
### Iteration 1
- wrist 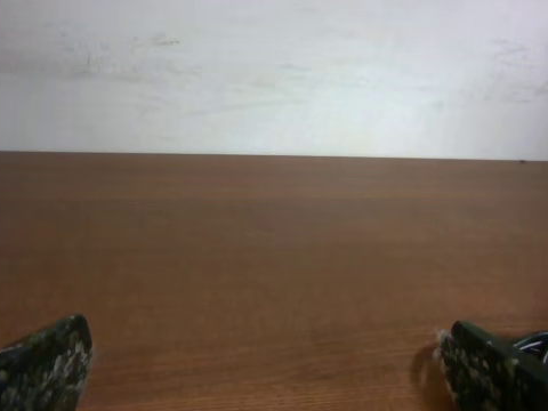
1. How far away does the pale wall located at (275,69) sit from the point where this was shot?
55.8 cm

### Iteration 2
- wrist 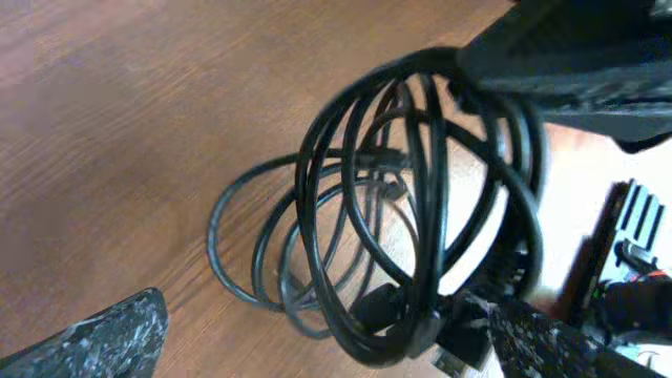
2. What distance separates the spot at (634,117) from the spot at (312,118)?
30.8 cm

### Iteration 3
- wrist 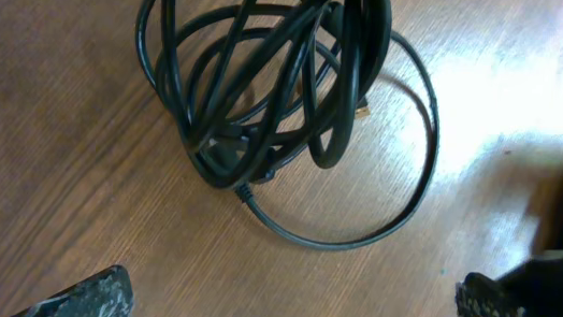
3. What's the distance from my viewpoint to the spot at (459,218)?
27.5 cm
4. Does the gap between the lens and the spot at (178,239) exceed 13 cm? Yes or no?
yes
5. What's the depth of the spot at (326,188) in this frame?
25.6 cm
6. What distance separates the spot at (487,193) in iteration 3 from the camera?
28.2 cm
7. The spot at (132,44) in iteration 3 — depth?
24.0 cm
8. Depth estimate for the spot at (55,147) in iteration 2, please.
31.6 cm
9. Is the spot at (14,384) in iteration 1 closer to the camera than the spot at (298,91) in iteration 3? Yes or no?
yes
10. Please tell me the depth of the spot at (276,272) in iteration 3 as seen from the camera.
24.4 cm
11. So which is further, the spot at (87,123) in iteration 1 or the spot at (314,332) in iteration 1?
the spot at (87,123) in iteration 1
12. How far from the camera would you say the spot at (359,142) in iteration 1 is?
63.7 cm
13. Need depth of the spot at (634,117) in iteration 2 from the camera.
12.1 cm
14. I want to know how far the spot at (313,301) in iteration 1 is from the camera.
33.8 cm
